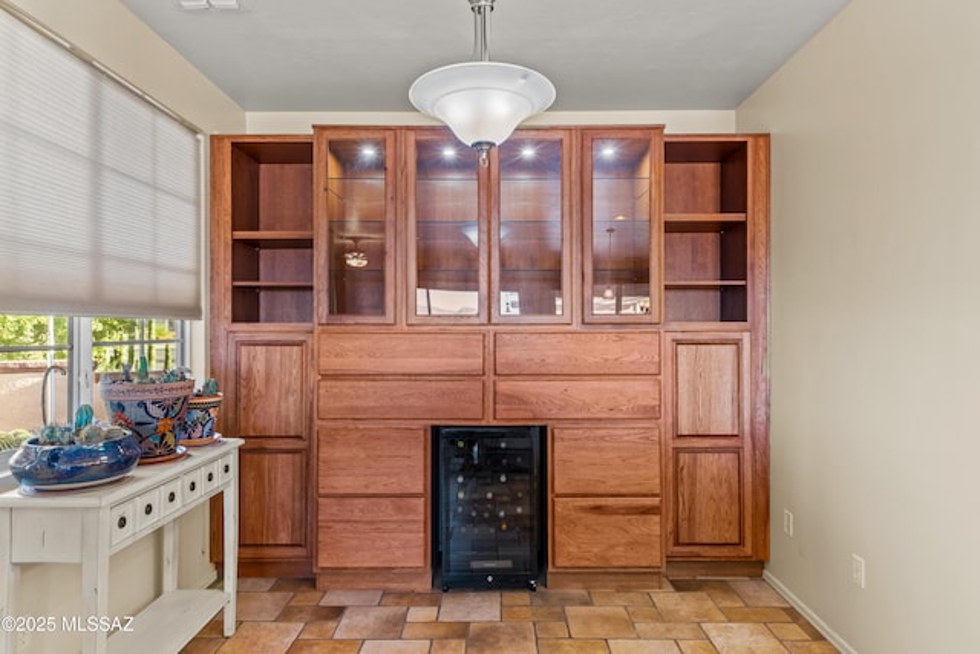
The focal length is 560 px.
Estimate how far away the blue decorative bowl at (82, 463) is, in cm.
167.8
